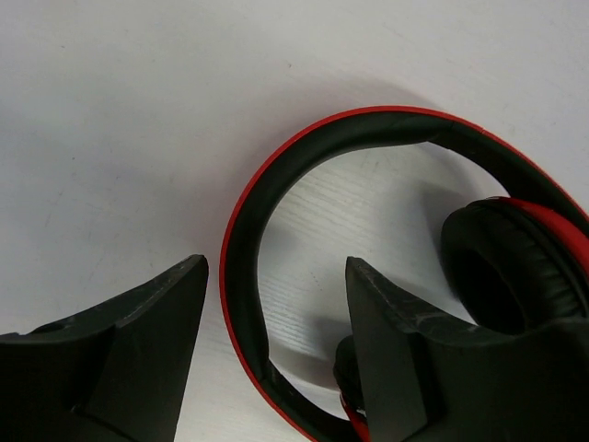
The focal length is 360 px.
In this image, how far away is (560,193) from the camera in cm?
17.1

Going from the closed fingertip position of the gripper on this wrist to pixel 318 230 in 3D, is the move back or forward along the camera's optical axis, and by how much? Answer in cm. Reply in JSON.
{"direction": "forward", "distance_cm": 5.8}

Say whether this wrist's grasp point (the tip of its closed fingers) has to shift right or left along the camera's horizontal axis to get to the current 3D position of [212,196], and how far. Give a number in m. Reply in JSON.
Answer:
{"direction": "left", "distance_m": 0.035}

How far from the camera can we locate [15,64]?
0.167 meters

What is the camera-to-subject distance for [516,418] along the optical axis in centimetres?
4.1

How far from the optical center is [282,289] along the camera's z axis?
20.8 centimetres

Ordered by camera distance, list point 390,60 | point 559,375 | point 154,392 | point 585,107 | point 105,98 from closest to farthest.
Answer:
point 559,375, point 154,392, point 105,98, point 390,60, point 585,107

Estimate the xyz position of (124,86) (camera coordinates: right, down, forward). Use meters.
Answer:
(-0.081, -0.069, 0.177)

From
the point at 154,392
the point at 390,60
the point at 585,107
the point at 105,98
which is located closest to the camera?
the point at 154,392

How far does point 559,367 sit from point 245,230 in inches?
5.40

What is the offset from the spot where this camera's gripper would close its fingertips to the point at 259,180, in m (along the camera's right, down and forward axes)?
(-0.007, -0.037, 0.011)

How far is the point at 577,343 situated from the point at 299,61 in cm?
18.8

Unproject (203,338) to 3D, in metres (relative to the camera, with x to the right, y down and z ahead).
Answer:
(-0.047, 0.064, 0.203)

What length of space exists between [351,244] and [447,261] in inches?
2.35

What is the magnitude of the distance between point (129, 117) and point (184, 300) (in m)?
0.109

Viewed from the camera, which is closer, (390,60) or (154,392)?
(154,392)

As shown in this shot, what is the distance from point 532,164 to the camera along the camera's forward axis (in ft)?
0.571

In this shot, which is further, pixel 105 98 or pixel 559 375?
pixel 105 98

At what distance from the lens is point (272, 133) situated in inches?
7.66

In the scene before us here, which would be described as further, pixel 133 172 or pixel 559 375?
pixel 133 172

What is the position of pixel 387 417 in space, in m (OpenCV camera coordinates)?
(0.023, 0.045, 0.083)

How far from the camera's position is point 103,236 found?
0.185 metres

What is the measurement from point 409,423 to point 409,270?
6.21 inches

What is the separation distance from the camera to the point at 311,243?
8.16 inches

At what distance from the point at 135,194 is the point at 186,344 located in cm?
9.6

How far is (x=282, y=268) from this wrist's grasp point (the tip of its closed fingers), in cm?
5.7

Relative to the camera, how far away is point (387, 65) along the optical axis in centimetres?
20.1
